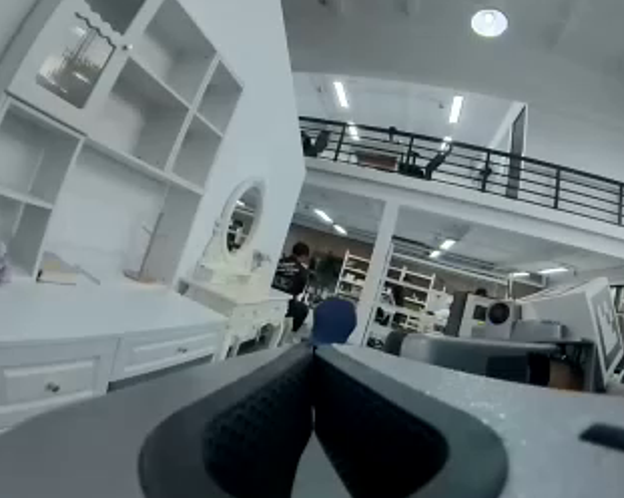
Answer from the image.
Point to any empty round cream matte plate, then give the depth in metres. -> empty round cream matte plate not found
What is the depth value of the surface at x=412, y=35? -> 4.46 m
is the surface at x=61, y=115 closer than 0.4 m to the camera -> no
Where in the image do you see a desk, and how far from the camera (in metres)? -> x=91, y=346, 0.68 m
